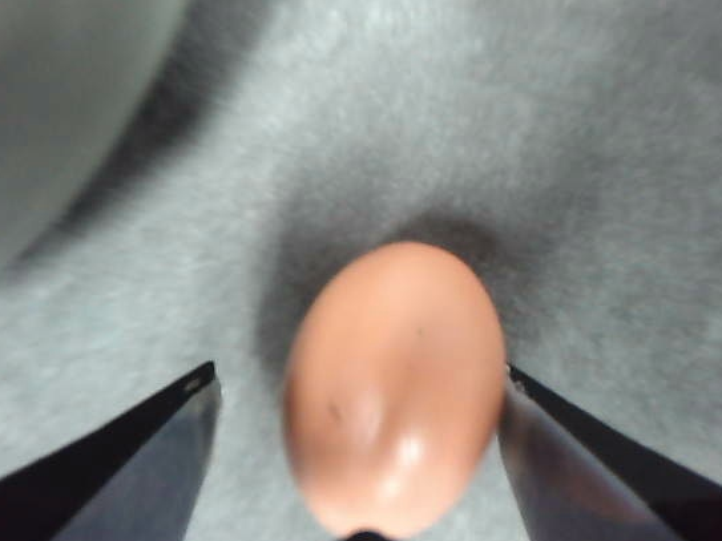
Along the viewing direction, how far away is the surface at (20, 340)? Approximately 15.6 cm.
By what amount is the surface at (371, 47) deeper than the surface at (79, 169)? Approximately 2.3 cm.
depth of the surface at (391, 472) Approximately 10.4 cm.
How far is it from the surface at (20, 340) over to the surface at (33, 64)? Approximately 7.0 cm.
